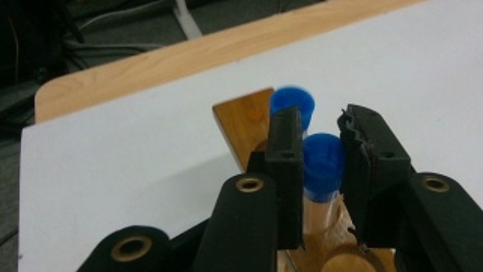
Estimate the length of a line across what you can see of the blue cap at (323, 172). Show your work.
Real span ≈ 2.0 cm
Edges: (323, 134), (323, 202)
Apparent span = 202 - 134 = 68 px
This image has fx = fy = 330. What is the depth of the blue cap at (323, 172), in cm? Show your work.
Depth = focal length · real span / apparent span = 330 · 2.0 / 68 = 9.7 cm
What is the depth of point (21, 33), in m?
1.103
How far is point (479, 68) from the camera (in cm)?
33.1
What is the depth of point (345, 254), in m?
0.097
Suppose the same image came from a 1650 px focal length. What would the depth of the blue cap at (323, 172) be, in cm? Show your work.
Depth = focal length · real span / apparent span = 1650 · 2.0 / 68 = 48.5 cm
